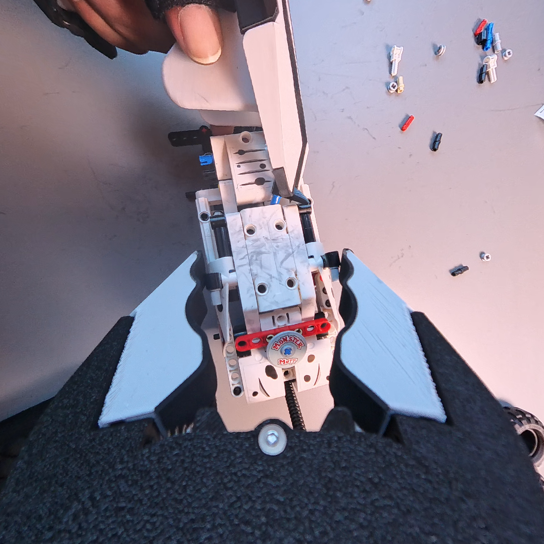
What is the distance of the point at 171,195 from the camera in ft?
0.690

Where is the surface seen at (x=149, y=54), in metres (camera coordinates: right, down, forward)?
(-0.098, -0.174, 0.207)

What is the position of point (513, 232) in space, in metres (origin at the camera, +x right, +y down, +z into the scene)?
(0.247, -0.040, 0.256)

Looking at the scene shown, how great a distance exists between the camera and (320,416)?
0.227 meters

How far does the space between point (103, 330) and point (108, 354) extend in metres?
0.155

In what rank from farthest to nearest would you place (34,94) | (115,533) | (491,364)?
(491,364), (34,94), (115,533)

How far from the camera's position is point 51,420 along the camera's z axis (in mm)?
58

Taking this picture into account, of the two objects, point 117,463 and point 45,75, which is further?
point 45,75

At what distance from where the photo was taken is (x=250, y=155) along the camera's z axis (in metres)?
0.145

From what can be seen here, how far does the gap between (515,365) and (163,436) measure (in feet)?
1.128

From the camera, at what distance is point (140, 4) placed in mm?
122

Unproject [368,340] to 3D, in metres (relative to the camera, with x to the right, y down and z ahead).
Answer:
(0.031, 0.021, 0.079)

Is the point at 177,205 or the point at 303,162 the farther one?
the point at 177,205

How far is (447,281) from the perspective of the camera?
0.807 ft

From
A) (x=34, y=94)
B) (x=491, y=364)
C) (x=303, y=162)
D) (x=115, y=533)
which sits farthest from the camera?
(x=491, y=364)

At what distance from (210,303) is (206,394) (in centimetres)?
14.5

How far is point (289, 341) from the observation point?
5.34 inches

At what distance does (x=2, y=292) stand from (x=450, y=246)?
38.3 centimetres

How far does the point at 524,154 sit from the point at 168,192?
0.352m

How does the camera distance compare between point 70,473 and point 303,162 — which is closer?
point 70,473

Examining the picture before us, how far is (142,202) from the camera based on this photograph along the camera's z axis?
0.207 metres

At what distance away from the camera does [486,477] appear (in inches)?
1.91

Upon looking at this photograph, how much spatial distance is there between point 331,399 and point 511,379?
19.5cm
